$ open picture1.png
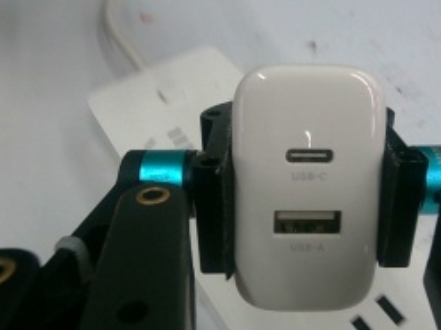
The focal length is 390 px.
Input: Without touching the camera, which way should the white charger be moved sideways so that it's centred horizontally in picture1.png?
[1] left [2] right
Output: 1
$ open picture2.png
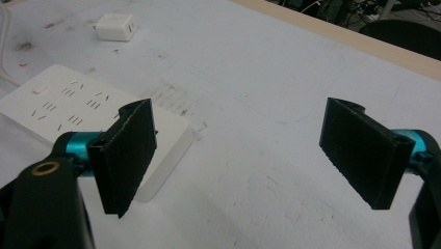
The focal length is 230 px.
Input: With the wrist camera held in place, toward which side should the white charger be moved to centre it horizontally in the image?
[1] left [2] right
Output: 2
